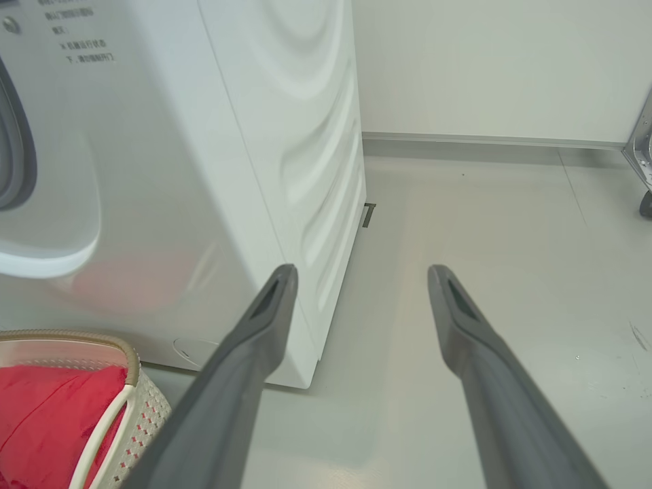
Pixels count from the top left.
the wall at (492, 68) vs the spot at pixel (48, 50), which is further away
wall at (492, 68)

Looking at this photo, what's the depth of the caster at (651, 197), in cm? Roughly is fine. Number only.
63

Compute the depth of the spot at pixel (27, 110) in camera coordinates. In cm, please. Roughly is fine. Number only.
25

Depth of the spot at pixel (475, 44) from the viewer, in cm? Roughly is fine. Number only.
69

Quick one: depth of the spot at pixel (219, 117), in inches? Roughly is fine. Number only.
9

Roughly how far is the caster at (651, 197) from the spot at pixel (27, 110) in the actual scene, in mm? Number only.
952

